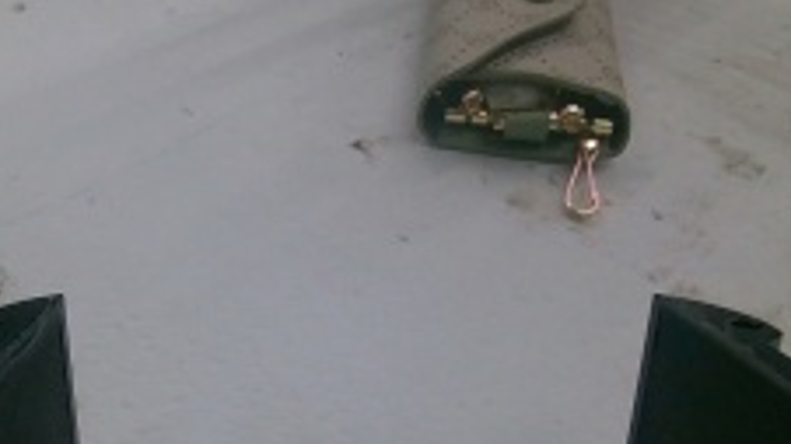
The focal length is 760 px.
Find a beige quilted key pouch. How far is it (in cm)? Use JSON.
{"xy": [519, 78], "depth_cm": 22.0}
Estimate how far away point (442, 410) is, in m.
0.169
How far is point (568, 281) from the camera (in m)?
0.197
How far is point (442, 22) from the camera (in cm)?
24.2
